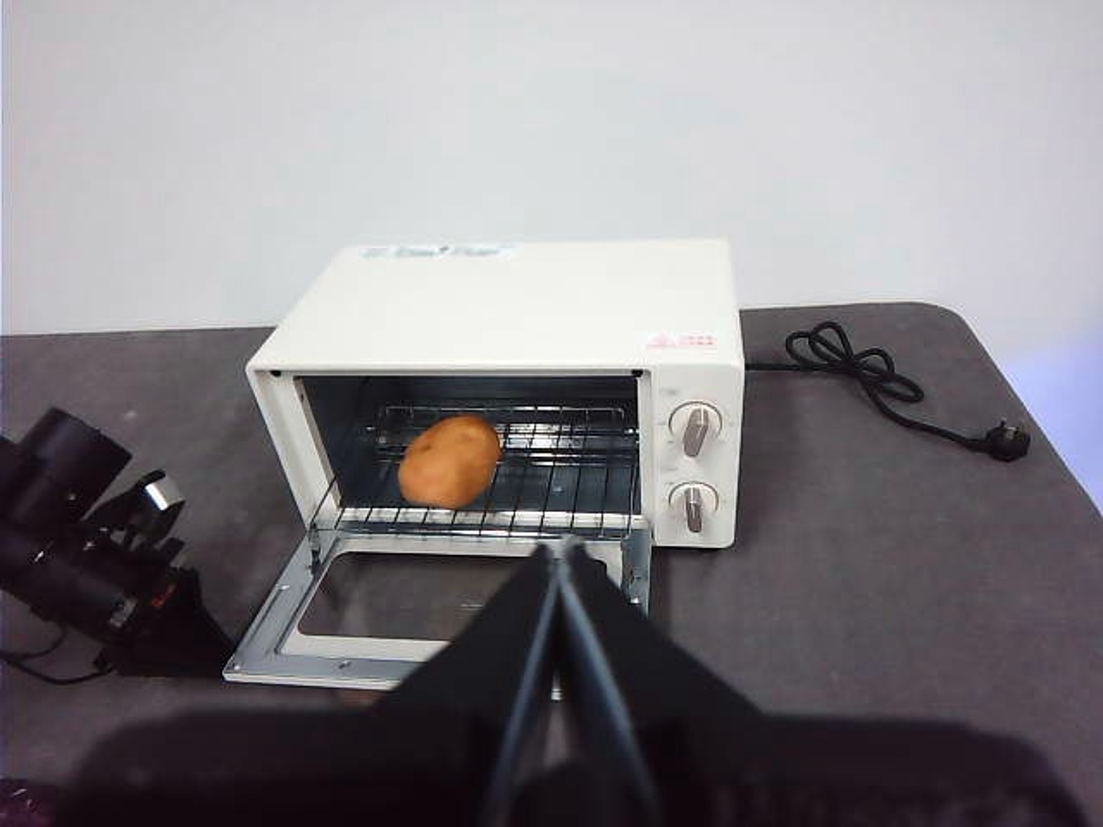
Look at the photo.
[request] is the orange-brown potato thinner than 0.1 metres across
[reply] Yes
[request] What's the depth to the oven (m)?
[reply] 0.548 metres
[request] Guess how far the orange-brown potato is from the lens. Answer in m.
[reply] 0.579 metres
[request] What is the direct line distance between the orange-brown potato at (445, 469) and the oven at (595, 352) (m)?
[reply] 0.143 metres
